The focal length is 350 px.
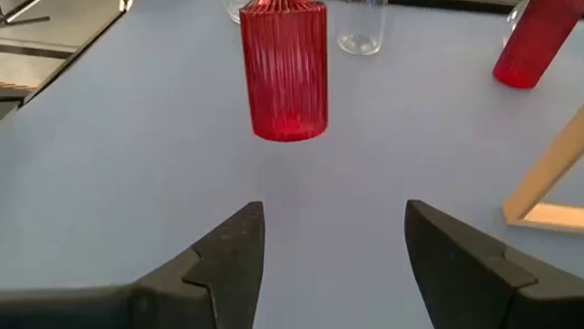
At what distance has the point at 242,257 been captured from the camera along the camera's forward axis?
77 millimetres

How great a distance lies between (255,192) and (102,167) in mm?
142

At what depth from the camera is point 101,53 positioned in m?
0.440

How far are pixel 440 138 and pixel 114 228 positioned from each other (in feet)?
1.014

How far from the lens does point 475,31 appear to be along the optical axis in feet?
1.644

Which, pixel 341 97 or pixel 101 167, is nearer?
pixel 101 167

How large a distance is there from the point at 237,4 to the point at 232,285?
483mm

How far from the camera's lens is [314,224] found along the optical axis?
0.930 feet

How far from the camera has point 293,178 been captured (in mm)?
315

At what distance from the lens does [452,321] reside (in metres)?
0.079

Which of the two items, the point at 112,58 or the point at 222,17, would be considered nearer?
the point at 112,58

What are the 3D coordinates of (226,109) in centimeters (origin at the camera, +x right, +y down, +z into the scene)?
(-7.0, -5.9, 37.5)

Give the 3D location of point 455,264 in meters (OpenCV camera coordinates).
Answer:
(0.036, 0.022, 0.077)

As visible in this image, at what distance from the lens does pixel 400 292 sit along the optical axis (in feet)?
0.814

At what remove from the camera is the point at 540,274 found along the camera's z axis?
6.3cm

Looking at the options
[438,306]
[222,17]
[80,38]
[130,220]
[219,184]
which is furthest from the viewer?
[80,38]

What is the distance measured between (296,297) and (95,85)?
32.7 cm
